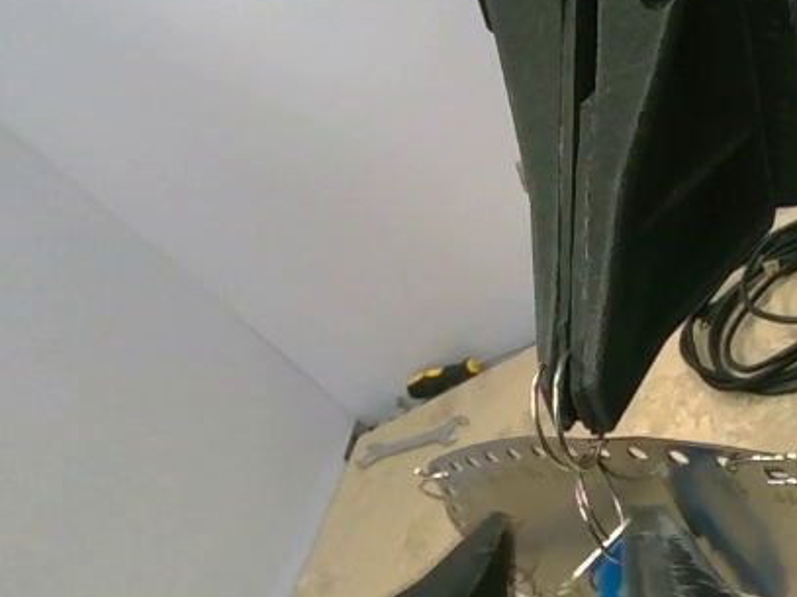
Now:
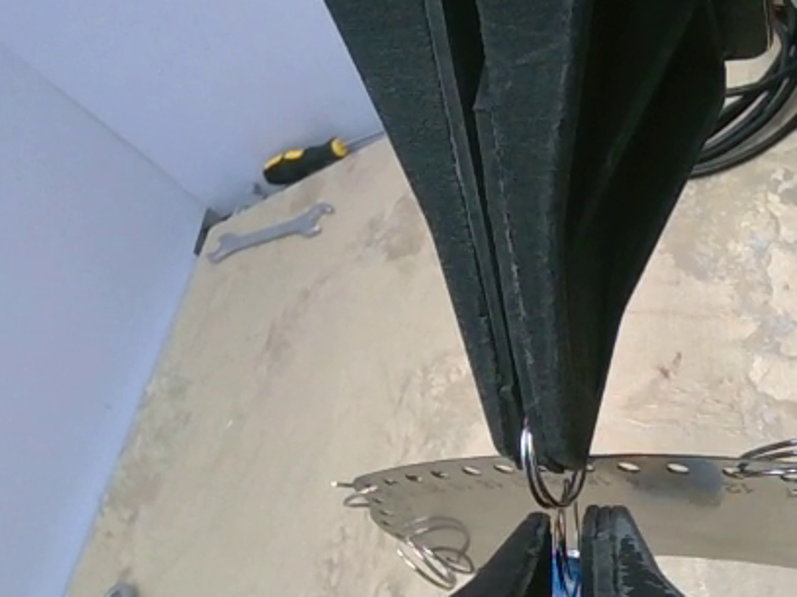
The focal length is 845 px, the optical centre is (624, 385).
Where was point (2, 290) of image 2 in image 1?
[188, 495]
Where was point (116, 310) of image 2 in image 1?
[276, 511]
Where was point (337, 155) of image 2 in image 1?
[472, 372]
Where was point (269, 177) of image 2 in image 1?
[412, 392]
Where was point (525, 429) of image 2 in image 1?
moved
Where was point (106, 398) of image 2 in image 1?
[262, 591]
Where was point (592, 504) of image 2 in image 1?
moved
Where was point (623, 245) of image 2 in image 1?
moved
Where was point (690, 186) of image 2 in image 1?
[785, 398]
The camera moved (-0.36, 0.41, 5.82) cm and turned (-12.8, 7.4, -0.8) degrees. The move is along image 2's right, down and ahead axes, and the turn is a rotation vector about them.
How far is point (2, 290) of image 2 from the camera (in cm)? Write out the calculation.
Match in image 1: (188, 495)
Lens distortion: too large to triangulate
Depth ≈ 70.7 cm
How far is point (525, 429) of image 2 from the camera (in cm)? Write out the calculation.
Match in image 1: it moved, so can't triangulate
Depth ≈ 13.3 cm
